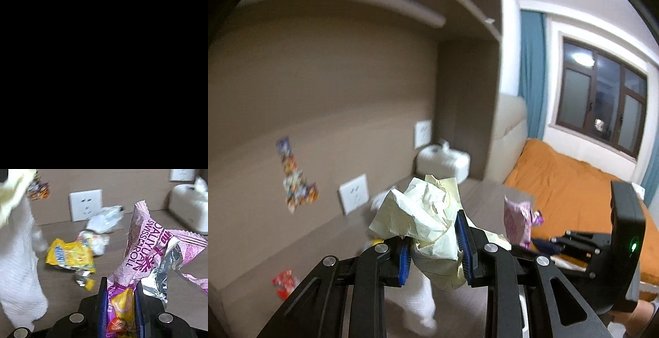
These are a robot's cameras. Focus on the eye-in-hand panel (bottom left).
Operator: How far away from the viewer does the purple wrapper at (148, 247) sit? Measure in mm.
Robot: around 101 mm
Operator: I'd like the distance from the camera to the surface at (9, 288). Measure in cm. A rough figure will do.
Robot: around 18 cm
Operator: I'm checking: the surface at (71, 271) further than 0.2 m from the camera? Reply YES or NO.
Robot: YES
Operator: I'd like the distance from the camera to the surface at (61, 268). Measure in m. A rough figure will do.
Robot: around 0.36 m
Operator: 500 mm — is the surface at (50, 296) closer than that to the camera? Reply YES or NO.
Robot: YES
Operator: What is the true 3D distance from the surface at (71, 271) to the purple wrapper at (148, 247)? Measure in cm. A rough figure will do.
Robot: around 27 cm
